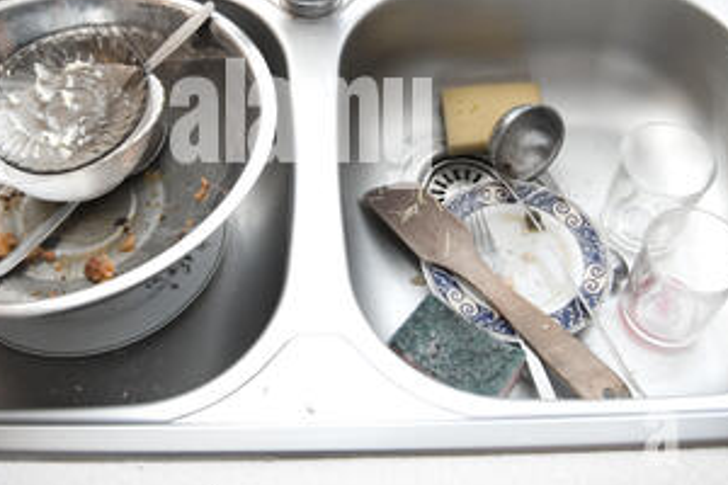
- how far away is the blue patterned plate at x=530, y=255 from the camera in this shot
(in cm)
- 82.8 cm.
- how far away is the metal spoon at x=530, y=161 from the camera in this shot
(in cm)
- 85.8 cm.
- how far away is the glass tumbler at x=683, y=277 from the camera in this shot
(in cm)
- 79.3 cm.
- how far away is the green scouring sponge at x=457, y=350 from the camera in this shot
(in cm)
- 74.9 cm.
- how far away is the surface at x=527, y=250 from the camera in this shot
(in cm)
- 83.1 cm.
- how far away is the surface at x=289, y=6 from the camera in this shot
(in cm)
- 84.1 cm.
- What distance separates the surface at x=666, y=66 from the camera? (in cm)
- 90.1 cm.
- Estimate depth: the surface at x=581, y=117. (in cm)
- 91.6 cm.
